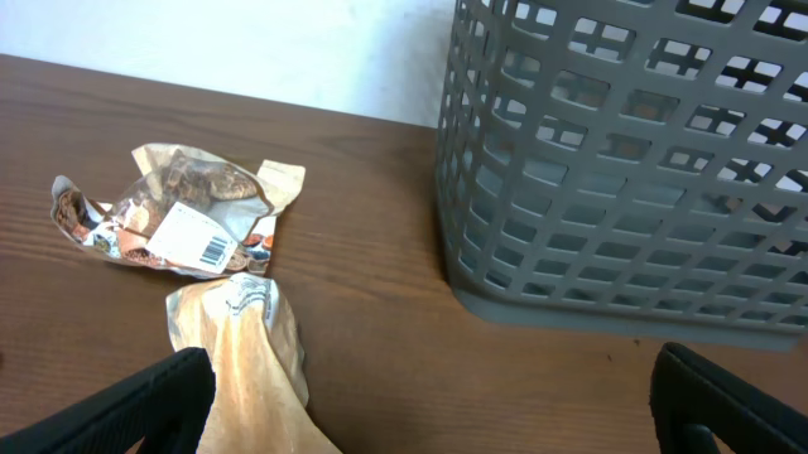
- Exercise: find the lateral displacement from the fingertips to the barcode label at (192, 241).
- Probably 0.144 m left.
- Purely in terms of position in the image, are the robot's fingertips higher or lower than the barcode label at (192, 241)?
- In the image, the robot's fingertips appear lower than the barcode label at (192, 241).
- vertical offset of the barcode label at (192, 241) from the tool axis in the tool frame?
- Go 0.056 m down.
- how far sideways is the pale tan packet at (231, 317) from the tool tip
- Best guess: 0.092 m left.
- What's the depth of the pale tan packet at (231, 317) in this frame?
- About 0.217 m.
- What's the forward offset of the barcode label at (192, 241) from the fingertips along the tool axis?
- Approx. 0.171 m.
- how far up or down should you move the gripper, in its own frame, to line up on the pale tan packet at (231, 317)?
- Shift 0.066 m down.
